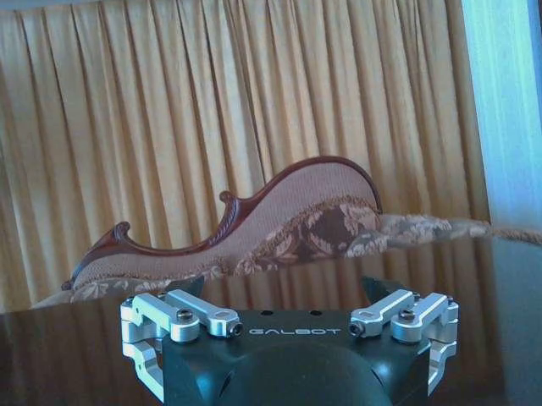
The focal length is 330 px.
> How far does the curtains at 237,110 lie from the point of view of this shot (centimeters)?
The curtains at 237,110 sits about 220.8 centimeters away.
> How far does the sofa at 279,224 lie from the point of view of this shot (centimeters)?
The sofa at 279,224 sits about 166.8 centimeters away.
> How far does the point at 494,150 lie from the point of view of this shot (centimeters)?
The point at 494,150 sits about 183.4 centimeters away.
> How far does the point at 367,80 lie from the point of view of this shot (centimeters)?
The point at 367,80 sits about 231.1 centimeters away.
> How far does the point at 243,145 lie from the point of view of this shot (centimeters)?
The point at 243,145 sits about 220.9 centimeters away.
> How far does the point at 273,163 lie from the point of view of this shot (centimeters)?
The point at 273,163 sits about 228.5 centimeters away.
